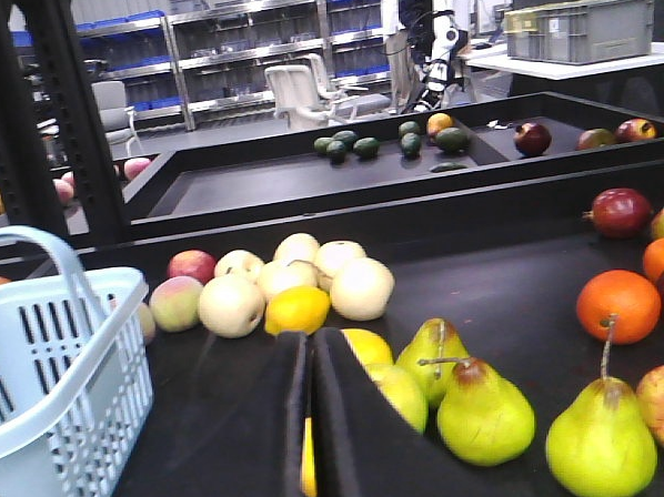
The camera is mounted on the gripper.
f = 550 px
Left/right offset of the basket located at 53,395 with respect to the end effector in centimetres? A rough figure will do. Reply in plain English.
That's 17cm to the left.
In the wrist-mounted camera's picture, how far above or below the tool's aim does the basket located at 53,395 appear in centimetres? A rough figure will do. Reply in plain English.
Moving 17cm down aligns it.
